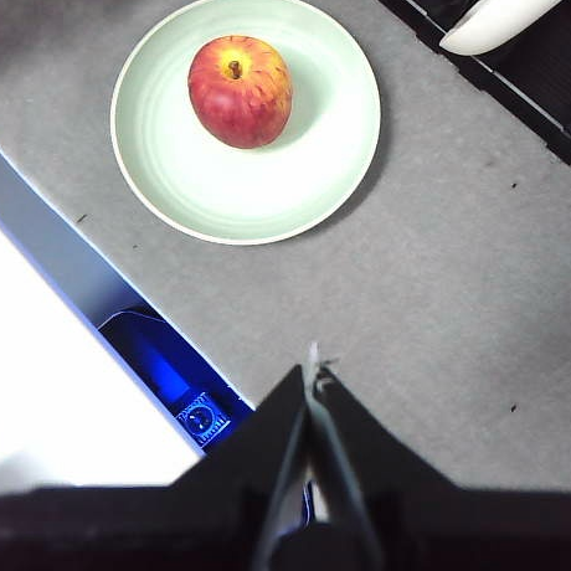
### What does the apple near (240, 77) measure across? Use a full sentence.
To grasp the apple near (240, 77), the gripper must open about 0.068m.

